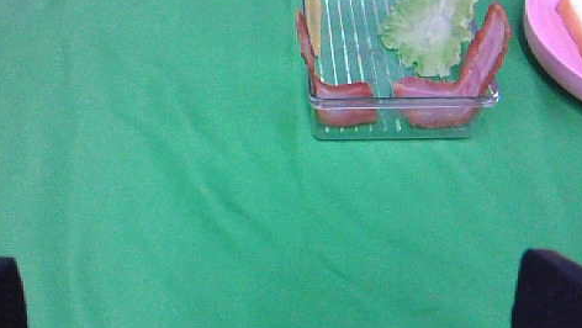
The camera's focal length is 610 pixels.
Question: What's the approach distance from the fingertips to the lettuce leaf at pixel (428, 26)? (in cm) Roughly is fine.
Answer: 42 centimeters

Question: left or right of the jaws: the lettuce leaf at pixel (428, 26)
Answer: right

